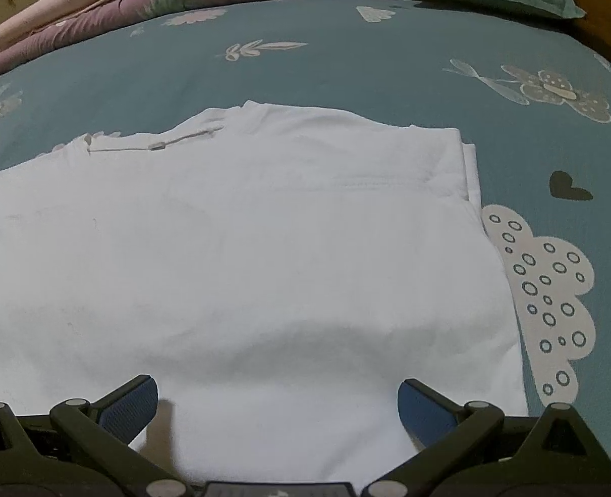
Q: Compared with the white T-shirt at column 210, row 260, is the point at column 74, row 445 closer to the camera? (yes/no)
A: Yes.
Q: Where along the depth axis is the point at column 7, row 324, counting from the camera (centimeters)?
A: Approx. 17.8 centimeters.
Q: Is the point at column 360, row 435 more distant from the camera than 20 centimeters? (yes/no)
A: No.
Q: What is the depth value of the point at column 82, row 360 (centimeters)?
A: Approx. 16.1 centimeters.
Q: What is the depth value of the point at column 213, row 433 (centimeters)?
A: Approx. 13.8 centimeters.
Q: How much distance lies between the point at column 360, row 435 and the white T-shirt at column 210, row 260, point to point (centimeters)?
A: Approx. 11.6 centimeters.
